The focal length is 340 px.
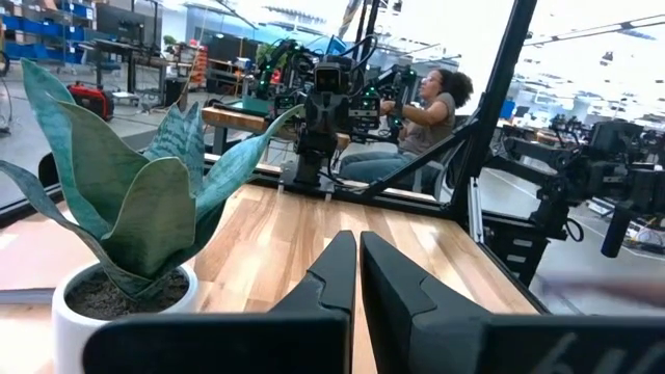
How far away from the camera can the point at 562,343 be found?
3.6 centimetres

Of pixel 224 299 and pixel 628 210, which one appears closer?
pixel 224 299

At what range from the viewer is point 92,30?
4.634m

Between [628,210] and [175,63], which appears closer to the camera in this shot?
[628,210]

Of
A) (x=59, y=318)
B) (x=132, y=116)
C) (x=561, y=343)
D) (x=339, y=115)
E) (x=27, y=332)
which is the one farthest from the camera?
(x=132, y=116)

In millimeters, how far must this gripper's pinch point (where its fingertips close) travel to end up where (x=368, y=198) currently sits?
681

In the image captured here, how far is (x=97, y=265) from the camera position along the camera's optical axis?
0.274 m

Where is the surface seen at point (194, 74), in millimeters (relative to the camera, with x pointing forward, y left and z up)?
(5023, 2098, 1730)

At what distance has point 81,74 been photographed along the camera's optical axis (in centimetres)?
473.8

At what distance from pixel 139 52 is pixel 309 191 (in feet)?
17.488

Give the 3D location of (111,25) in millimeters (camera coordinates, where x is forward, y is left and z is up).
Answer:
(4679, 3135, 2308)

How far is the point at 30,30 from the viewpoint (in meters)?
4.435

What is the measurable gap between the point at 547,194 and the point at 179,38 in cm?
539.8

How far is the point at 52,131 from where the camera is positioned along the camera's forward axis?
22.7 centimetres

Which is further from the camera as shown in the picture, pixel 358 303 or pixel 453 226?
pixel 453 226

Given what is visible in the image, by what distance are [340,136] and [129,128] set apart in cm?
399.0

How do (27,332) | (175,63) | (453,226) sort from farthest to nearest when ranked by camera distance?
(175,63) → (453,226) → (27,332)

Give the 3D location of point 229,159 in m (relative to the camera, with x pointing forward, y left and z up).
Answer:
(0.251, 0.079, 0.022)

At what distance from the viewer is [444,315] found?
0.058m

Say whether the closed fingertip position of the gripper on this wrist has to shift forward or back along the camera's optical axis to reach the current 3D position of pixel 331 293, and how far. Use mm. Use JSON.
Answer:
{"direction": "back", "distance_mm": 44}

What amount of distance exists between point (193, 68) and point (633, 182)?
5394 mm

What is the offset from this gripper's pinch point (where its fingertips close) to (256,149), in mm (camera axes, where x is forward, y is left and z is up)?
(130, 66, 48)

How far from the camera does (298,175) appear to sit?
765 mm

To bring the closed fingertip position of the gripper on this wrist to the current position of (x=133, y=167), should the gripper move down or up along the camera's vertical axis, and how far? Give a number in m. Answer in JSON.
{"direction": "up", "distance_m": 0.031}

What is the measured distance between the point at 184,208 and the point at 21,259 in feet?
1.048

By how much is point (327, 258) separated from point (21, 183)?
19.3 centimetres

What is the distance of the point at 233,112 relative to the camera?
1.744 metres
